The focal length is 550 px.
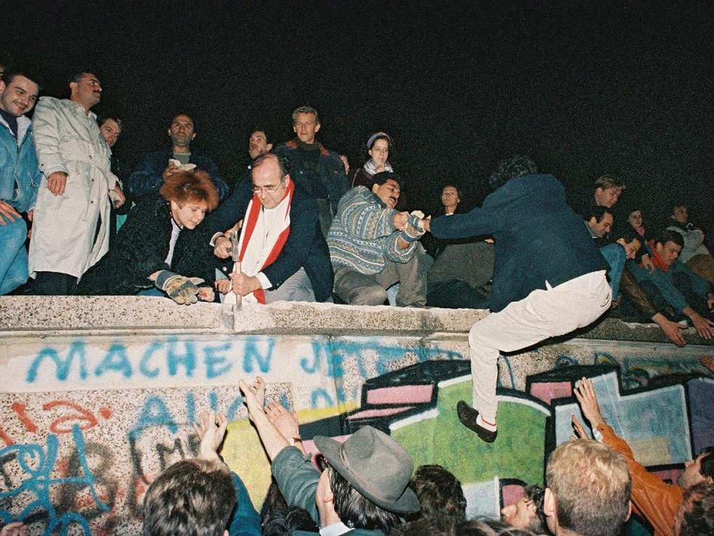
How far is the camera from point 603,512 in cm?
283

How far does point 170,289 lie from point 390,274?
7.20 feet

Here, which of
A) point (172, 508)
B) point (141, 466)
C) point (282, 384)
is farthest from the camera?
point (282, 384)

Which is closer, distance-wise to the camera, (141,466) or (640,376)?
(141,466)

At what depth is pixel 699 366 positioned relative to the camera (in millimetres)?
7173

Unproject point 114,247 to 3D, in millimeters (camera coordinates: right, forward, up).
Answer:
(-1786, 4056, 154)

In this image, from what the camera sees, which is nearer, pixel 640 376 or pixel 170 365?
pixel 170 365

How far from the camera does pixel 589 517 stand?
9.26 feet

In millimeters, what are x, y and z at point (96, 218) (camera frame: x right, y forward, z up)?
(-2042, 4310, 388)

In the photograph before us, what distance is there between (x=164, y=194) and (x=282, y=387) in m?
1.73

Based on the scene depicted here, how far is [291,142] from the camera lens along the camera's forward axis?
19.5 ft

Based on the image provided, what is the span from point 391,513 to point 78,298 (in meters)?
2.52

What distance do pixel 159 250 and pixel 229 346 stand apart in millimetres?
889

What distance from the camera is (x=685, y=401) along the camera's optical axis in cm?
694

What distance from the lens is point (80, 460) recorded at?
3544mm

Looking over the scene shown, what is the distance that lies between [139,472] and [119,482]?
0.13 m

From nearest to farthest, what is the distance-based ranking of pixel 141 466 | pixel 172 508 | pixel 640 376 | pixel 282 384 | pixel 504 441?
1. pixel 172 508
2. pixel 141 466
3. pixel 282 384
4. pixel 504 441
5. pixel 640 376

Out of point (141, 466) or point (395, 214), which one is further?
point (395, 214)

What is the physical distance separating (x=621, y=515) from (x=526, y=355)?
2756mm

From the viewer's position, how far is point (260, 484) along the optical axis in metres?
4.04

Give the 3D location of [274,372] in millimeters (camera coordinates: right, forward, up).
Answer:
(-648, 4332, -824)

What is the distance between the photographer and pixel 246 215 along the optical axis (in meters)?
4.81

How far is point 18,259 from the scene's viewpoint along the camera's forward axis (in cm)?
398
